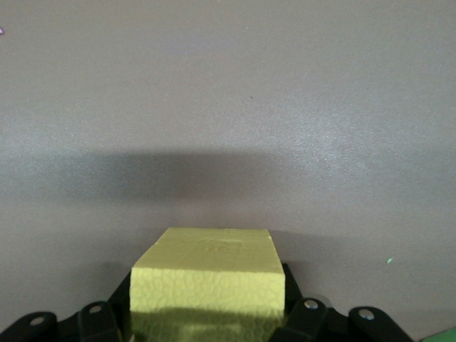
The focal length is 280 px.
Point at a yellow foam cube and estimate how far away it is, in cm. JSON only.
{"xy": [206, 284], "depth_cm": 10.5}
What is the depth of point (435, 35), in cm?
15.2
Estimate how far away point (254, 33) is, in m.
0.16
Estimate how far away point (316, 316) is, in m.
0.10
